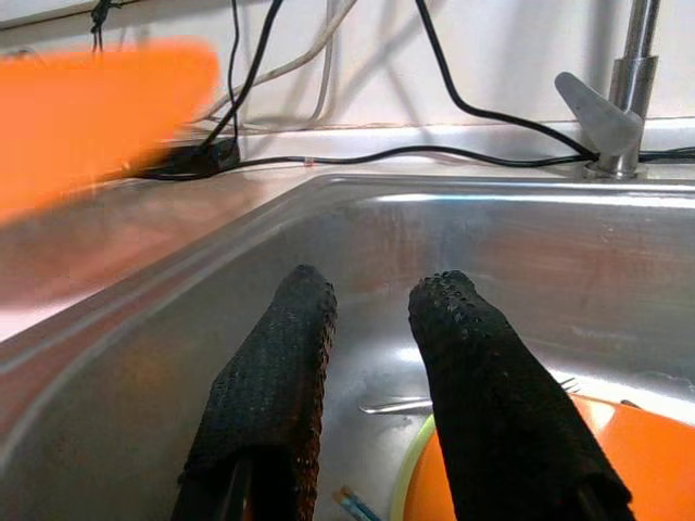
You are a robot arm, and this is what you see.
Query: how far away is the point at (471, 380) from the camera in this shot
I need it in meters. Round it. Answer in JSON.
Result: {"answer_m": 0.07}
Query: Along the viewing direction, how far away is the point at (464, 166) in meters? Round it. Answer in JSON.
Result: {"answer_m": 0.43}
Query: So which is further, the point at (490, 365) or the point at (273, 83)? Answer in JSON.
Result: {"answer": "point at (273, 83)"}
